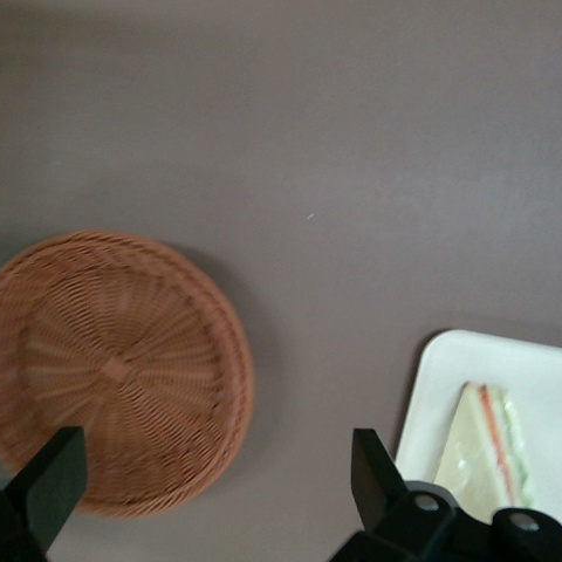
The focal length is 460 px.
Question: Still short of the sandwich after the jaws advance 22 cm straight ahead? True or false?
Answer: true

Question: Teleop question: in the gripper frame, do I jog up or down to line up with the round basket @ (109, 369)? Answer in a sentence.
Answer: In the gripper's frame, the vertical direction toward the round basket @ (109, 369) is down.

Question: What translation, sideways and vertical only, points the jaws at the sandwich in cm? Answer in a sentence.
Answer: The move is 26.1 cm right and 17.2 cm down.

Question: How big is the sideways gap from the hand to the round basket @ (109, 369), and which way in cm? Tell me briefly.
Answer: Looks like 14.1 cm left.

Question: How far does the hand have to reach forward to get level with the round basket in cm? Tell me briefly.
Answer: 30.7 cm more.

